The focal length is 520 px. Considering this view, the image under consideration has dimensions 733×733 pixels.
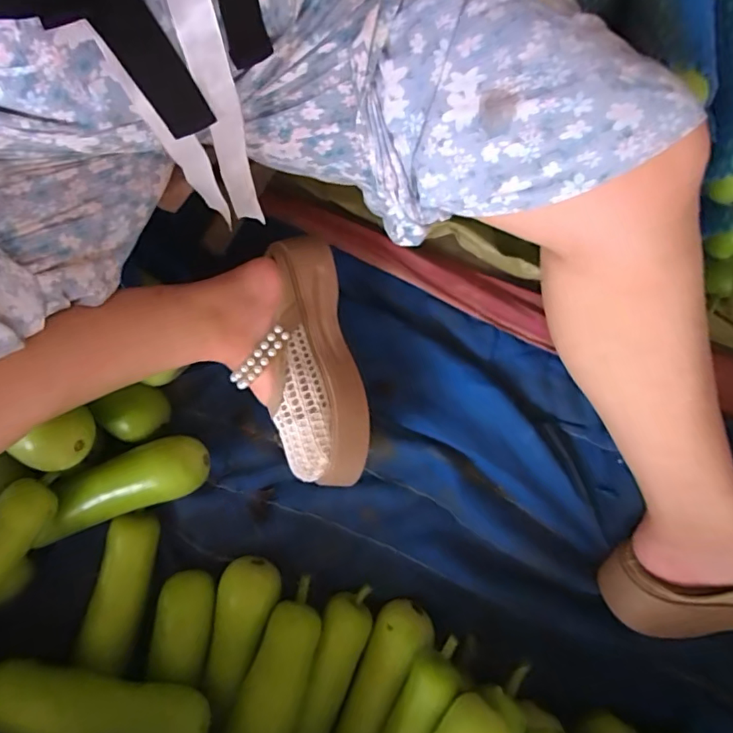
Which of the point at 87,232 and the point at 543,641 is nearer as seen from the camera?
the point at 87,232

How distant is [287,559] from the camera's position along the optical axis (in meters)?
0.570

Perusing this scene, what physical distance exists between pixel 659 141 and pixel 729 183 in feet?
0.697

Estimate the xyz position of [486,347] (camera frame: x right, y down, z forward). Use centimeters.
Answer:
(13.5, -2.5, 59.4)

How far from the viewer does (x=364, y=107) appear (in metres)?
0.352

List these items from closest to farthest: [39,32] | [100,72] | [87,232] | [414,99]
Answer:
[39,32]
[100,72]
[414,99]
[87,232]

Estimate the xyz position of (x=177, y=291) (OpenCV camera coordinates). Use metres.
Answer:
(-0.176, -0.071, 0.469)

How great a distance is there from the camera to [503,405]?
0.581m

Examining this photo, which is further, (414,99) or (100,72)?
(414,99)

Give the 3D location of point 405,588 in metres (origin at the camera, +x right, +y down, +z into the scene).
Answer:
(0.039, 0.229, 0.571)

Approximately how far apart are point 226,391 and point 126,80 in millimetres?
353

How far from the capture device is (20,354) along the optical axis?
0.363 meters

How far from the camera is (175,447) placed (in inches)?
20.33

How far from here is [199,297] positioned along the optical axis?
0.473 m

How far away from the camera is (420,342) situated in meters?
0.598

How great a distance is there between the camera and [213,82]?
31.7 centimetres

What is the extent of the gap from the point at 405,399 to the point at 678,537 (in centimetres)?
28.0

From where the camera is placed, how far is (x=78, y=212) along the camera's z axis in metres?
0.372

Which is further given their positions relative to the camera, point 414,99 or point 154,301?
point 154,301

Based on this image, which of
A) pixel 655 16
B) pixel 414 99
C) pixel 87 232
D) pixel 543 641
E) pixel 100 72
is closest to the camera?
pixel 100 72

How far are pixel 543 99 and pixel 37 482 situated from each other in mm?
534

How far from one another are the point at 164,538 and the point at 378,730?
0.273 meters

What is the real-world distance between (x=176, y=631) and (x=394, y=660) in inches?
8.30
